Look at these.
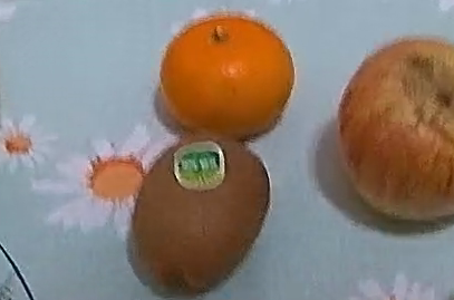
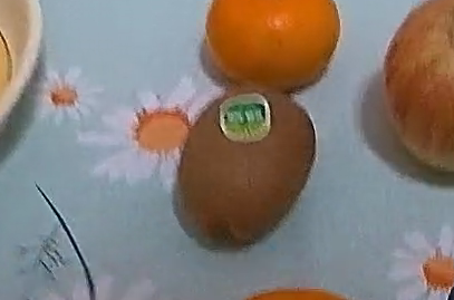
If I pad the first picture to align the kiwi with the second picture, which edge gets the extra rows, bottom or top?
bottom
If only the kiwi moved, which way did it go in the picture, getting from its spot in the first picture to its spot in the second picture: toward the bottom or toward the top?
toward the top
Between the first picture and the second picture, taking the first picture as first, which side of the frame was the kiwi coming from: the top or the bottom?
the bottom
